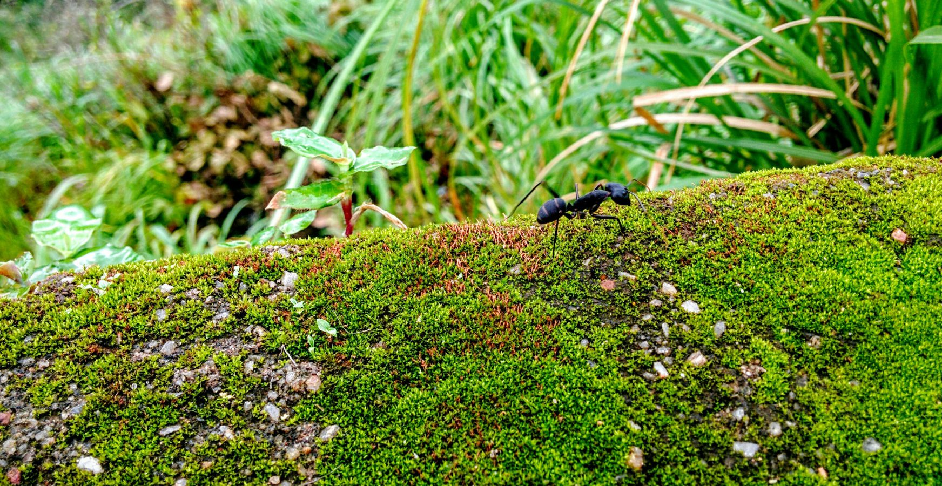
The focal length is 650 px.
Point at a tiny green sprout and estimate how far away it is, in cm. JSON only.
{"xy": [331, 186], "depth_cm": 9.0}
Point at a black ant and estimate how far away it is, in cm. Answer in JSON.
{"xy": [580, 206], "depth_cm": 8.9}
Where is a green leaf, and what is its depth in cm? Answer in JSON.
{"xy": [310, 196], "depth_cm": 8.9}
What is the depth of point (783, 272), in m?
0.079
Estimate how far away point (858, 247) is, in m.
0.081
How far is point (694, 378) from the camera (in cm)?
7.0
